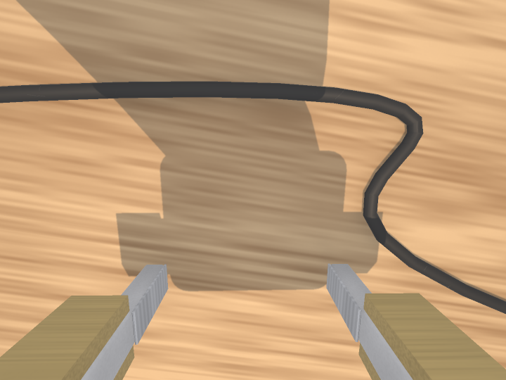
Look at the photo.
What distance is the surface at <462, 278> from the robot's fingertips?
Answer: 0.121m.
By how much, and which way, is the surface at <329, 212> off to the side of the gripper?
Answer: 0.043m to the right.
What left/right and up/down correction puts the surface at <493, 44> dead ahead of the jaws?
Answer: 0.113m to the right; 0.108m up.
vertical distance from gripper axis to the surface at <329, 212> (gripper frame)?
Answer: 0.029m up.
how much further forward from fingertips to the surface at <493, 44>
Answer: 0.010m.
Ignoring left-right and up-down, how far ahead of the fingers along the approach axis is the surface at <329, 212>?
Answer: 0.010m.
